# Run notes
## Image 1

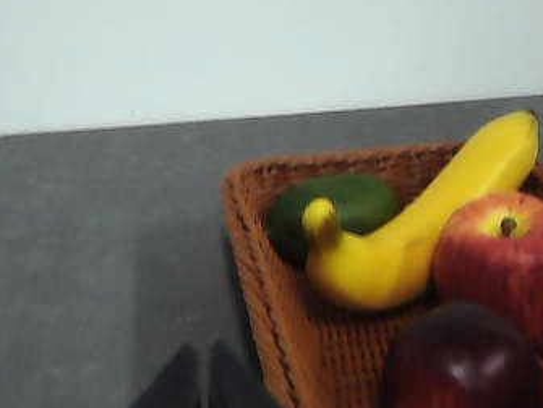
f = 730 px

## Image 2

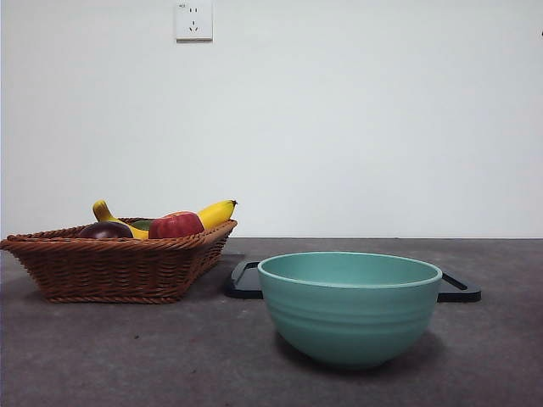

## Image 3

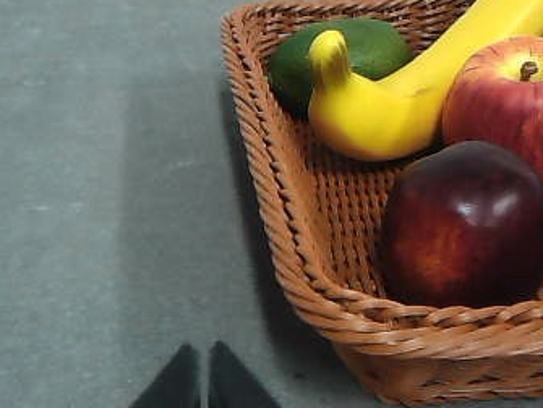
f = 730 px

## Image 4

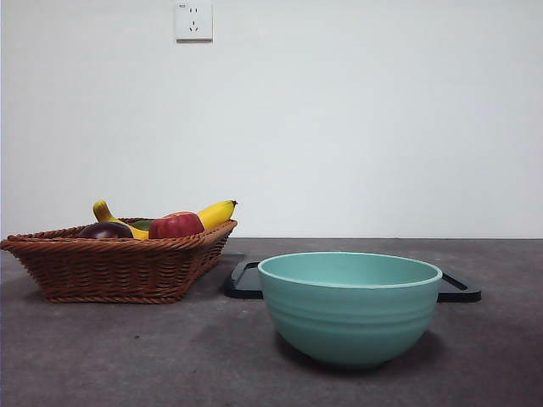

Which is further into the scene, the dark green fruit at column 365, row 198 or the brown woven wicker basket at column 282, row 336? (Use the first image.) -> The dark green fruit
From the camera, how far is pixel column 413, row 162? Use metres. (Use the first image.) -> About 0.488 meters
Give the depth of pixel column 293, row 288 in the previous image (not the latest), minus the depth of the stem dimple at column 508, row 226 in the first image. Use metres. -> -0.135 meters
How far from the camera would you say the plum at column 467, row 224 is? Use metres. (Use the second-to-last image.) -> About 0.271 meters
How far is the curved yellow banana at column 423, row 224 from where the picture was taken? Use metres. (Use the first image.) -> About 0.402 meters
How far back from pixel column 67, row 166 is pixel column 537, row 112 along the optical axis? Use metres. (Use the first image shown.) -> About 0.099 meters
